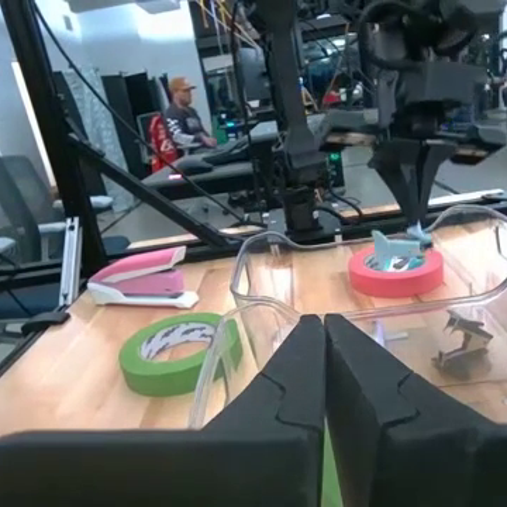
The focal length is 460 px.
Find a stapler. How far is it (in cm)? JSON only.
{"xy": [141, 280], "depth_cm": 61.8}
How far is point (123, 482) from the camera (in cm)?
3.6
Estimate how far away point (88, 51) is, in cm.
473.8
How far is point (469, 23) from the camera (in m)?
0.373
